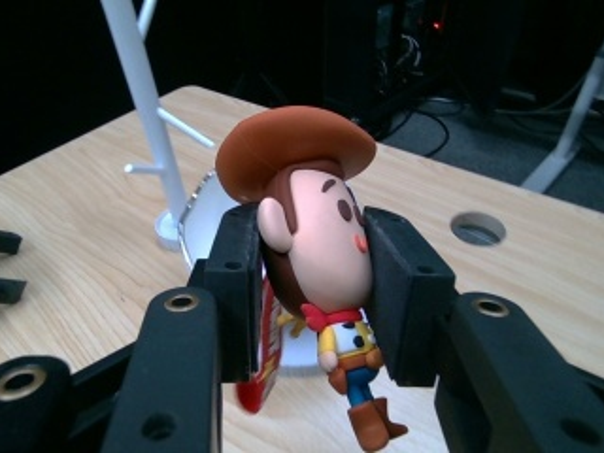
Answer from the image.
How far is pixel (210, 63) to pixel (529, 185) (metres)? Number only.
1.150

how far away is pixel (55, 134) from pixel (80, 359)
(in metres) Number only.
0.867

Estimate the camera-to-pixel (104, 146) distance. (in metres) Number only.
0.571

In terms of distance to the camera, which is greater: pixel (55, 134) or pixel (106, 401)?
pixel (55, 134)

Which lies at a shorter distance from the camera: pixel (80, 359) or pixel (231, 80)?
pixel (80, 359)

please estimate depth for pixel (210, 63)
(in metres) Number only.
1.373

